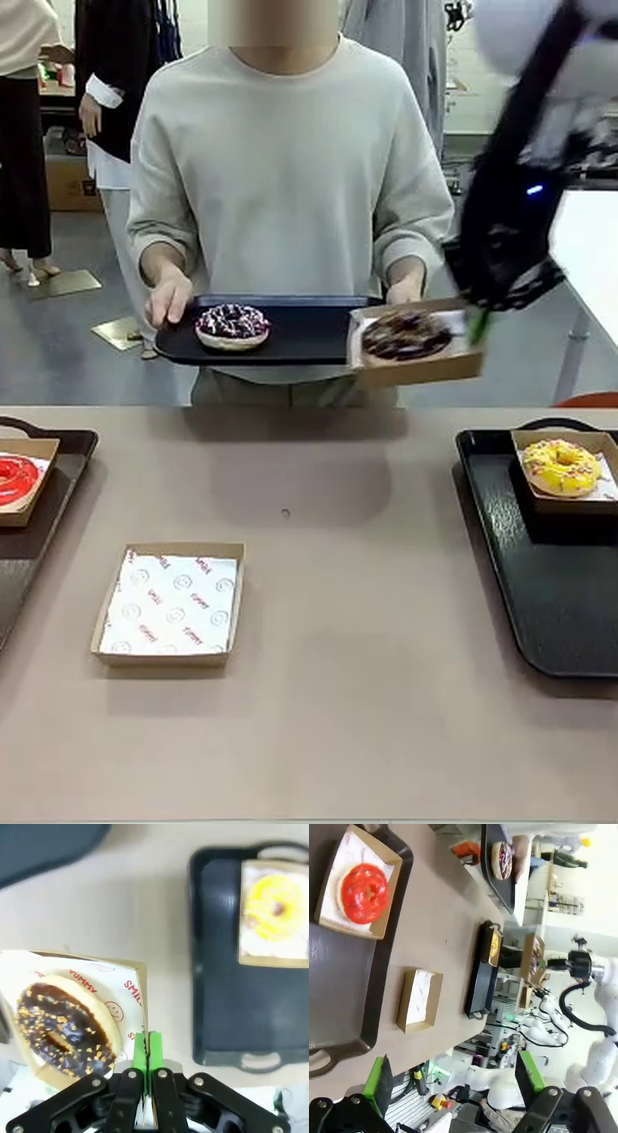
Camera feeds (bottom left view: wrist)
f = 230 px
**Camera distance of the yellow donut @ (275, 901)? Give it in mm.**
267 millimetres

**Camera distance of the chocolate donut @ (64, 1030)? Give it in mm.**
138 millimetres

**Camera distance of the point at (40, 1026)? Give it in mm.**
145 millimetres

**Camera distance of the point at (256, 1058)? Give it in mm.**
428 millimetres

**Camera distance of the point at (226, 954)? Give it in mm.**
352 millimetres

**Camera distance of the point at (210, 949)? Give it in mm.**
354 millimetres

